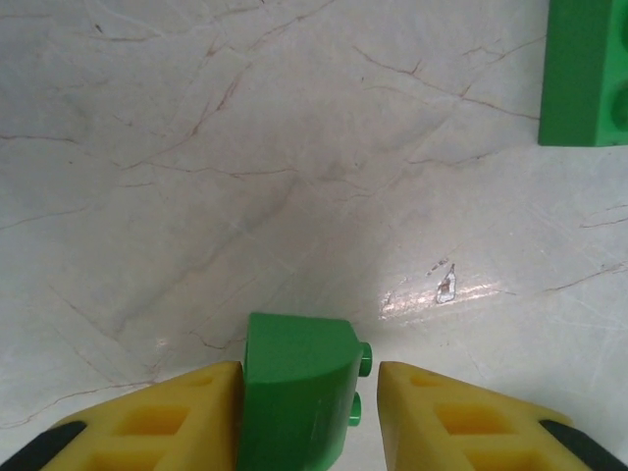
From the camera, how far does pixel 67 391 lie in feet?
0.348

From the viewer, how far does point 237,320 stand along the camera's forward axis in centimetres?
10.7

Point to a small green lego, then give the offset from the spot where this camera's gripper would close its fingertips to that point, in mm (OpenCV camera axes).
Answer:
(299, 392), offset (-3, -3, -12)

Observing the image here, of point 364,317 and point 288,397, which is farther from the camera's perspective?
point 364,317

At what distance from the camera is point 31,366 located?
0.103 metres

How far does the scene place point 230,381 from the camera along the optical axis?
0.259 ft

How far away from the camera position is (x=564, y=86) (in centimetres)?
9.5

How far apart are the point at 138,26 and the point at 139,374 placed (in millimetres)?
89

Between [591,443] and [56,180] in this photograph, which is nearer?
[591,443]

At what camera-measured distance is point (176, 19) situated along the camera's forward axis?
0.287 feet

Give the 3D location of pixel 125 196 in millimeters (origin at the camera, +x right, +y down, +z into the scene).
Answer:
(-46, -10, 96)

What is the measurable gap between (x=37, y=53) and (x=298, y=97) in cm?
6.0

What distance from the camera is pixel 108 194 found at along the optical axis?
0.095 m

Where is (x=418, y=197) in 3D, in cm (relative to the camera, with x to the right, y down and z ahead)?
(3.0, -1.1, 10.5)

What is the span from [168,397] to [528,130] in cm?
10.9

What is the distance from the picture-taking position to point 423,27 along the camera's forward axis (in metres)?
0.094

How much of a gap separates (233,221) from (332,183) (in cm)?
2.8
